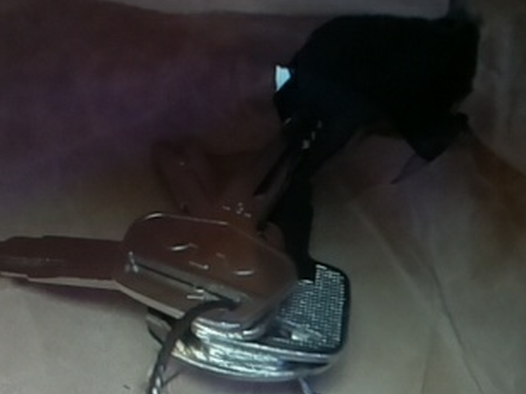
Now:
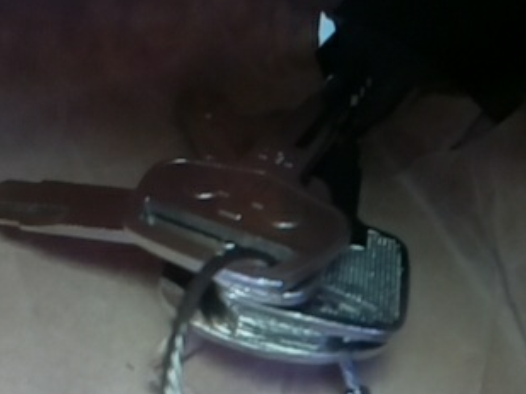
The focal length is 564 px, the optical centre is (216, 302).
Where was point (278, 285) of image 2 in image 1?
[237, 326]
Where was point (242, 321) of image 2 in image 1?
[213, 351]
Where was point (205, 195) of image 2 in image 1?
[178, 247]
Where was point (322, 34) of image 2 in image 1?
[279, 80]
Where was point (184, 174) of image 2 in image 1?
[161, 228]
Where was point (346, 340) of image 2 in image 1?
[298, 362]
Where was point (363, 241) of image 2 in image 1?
[312, 276]
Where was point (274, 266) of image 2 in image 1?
[235, 310]
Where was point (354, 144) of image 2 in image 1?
[308, 182]
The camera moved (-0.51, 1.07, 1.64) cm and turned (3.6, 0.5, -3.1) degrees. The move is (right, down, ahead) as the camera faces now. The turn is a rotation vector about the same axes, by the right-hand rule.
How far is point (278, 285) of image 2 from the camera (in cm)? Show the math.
Match in image 1: (237, 326)
Lens distortion: small
With the camera's turn undone = (237, 326) rotated by (-3.6, -0.5, 3.1) degrees = (230, 363)
Disparity in y = 363 - 285 = 78 px
Pixels from centre = 363 - 302 = 61 px
Depth = (focal length * move down - pixels from centre * move ahead) / disparity = (564 * 1.07 - 61 * 1.64) / 78 = (603.48 - 100.04) / 78 = 503.44 / 78 = 6.5 cm
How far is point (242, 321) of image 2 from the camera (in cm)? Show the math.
Match in image 1: (213, 351)
Lens distortion: small
With the camera's turn undone = (213, 351) rotated by (-3.6, -0.5, 3.1) degrees = (204, 387)
Disparity in y = 387 - 321 = 66 px
Pixels from centre = 387 - 302 = 85 px
Depth = (focal length * move down - pixels from centre * move ahead) / disparity = (564 * 1.07 - 85 * 1.64) / 66 = (603.48 - 139.4) / 66 = 464.08 / 66 = 7.0 cm
